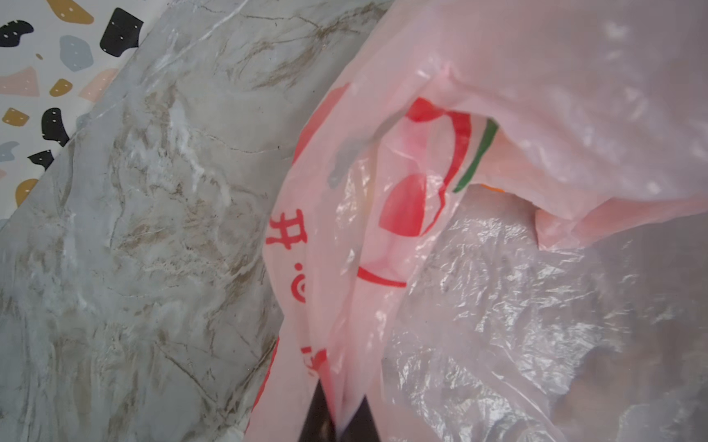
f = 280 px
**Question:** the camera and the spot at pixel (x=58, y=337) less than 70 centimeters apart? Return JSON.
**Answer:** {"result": true}

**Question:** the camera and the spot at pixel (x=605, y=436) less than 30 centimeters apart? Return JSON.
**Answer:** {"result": true}

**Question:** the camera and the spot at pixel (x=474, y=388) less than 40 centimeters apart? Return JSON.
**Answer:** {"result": true}

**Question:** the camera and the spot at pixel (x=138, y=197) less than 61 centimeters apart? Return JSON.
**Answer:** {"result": true}

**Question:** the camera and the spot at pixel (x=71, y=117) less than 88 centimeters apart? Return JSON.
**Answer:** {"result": true}

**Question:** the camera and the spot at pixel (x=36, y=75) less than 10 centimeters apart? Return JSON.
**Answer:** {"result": false}

